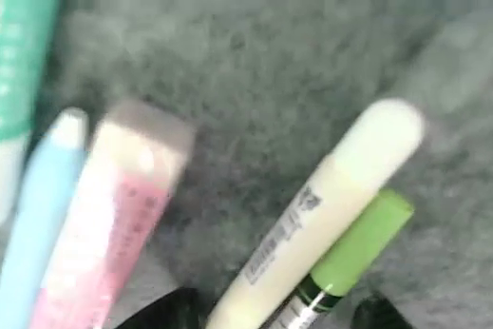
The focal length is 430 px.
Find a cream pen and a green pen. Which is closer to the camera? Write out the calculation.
Cream pen: pixel (385, 136), depth ≈ 8.3 cm
Green pen: pixel (338, 270), depth ≈ 10.4 cm
Depths: 8.3 < 10.4
Closer: cream pen
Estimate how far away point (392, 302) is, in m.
0.116
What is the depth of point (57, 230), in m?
0.099
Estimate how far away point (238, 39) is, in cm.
7.6
